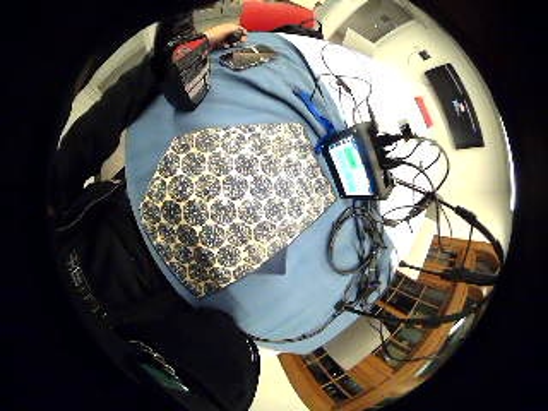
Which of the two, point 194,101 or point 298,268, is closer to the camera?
point 194,101

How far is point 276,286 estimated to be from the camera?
235 millimetres

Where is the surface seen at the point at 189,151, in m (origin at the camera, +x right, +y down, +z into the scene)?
(-0.137, -0.070, 0.172)

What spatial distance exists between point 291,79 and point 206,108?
19.8cm

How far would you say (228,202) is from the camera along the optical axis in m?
0.195

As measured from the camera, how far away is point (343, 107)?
11.13 inches

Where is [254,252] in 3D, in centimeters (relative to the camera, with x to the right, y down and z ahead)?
(-4.1, 9.3, 21.1)

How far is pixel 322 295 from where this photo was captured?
27.1cm

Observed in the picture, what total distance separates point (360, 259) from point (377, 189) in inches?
8.66

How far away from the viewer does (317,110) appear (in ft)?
0.833

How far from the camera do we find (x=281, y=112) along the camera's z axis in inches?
9.75

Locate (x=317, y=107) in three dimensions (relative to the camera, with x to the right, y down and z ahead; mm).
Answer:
(88, -204, 254)

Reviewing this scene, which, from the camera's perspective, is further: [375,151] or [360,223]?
[360,223]

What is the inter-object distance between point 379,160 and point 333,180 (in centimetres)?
11.9

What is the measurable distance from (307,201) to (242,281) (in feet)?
0.648

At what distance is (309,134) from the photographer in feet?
0.866

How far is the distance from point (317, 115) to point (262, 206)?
224 mm

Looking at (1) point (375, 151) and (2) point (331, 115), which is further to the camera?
(2) point (331, 115)

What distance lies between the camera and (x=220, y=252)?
0.190 m

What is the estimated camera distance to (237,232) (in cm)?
20.0

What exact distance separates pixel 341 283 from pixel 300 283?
132 millimetres
